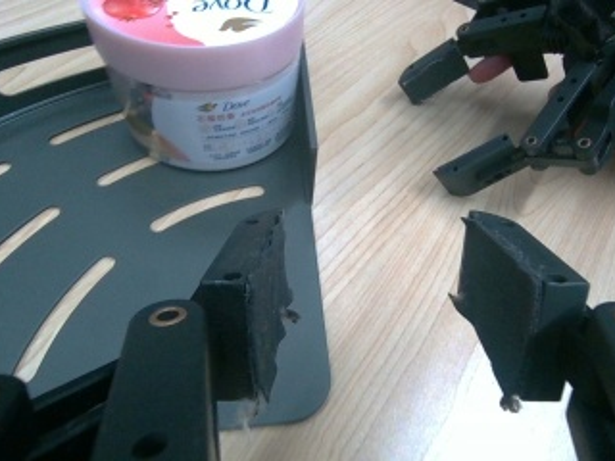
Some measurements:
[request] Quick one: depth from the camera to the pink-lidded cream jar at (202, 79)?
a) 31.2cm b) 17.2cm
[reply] b
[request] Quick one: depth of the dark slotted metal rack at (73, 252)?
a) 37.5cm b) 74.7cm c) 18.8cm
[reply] c
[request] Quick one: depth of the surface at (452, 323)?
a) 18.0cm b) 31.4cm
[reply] a
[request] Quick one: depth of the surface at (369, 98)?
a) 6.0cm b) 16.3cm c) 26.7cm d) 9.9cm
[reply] c
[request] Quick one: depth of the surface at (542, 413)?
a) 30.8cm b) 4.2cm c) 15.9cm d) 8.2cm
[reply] c
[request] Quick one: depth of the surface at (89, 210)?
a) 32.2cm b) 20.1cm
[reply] b
